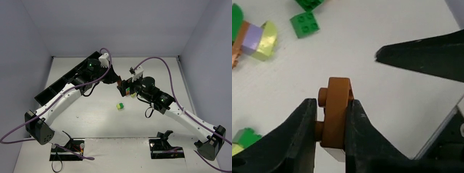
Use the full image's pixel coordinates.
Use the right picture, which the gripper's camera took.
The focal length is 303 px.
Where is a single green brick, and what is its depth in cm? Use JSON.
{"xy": [304, 24], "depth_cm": 44.1}
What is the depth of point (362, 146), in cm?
8.7
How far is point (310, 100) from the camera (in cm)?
14.4
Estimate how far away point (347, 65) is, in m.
0.49
